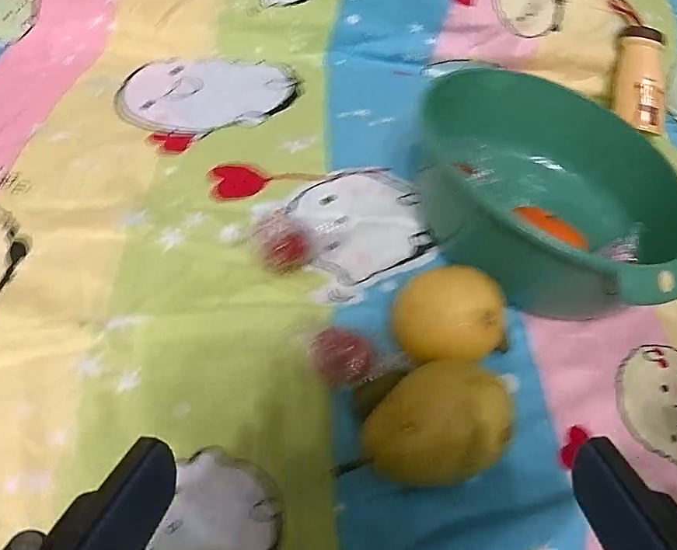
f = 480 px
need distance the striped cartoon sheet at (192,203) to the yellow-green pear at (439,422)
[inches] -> Close to 8 in.
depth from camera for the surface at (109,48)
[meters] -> Somewhere near 0.44 m.
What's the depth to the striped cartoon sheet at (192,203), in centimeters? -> I'd estimate 30 cm.
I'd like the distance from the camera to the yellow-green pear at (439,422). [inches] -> Somewhere near 7 in.
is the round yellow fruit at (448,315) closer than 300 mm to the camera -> yes
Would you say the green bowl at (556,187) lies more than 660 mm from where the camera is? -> no
